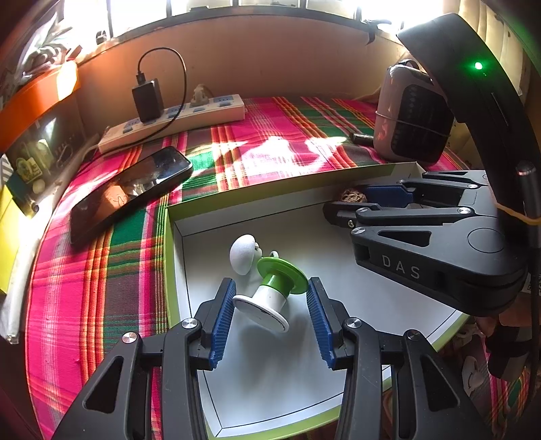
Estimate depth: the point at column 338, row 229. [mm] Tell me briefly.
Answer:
Somewhere near 162 millimetres.
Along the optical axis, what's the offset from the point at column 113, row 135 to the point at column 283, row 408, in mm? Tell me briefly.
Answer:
Approximately -160 millimetres.
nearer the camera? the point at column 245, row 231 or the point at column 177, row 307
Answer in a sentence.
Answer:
The point at column 177, row 307 is the nearer one.
